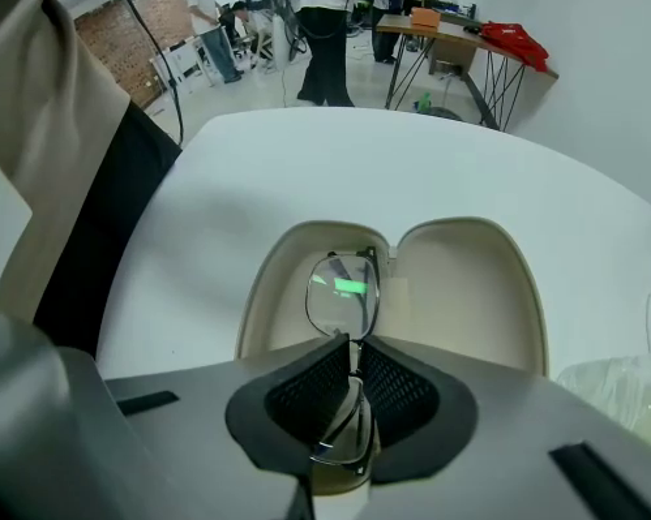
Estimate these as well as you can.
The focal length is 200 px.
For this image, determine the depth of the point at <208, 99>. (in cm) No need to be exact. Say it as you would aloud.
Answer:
One hundred eighty-seven centimetres.
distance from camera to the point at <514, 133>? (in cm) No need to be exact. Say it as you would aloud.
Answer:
Eighty centimetres.
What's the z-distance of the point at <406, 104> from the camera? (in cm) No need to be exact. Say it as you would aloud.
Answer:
One hundred twenty-seven centimetres.
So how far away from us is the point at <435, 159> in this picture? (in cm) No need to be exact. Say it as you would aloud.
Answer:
Seventeen centimetres.
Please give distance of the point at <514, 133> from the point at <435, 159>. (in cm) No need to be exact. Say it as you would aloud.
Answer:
One hundred fifty-one centimetres.
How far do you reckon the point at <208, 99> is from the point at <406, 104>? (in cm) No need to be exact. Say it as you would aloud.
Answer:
Two hundred thirty-eight centimetres.
